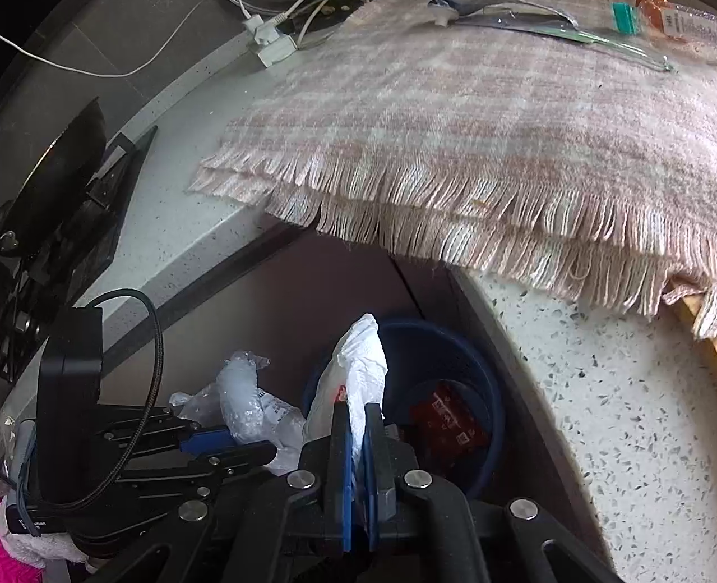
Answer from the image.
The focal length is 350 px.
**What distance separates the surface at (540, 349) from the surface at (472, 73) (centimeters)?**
21cm

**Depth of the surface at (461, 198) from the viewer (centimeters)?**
17cm

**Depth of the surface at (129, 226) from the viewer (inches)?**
14in

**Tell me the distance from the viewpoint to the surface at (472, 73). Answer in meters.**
0.22m

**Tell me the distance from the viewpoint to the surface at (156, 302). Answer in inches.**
11in

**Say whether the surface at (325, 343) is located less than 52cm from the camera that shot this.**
yes

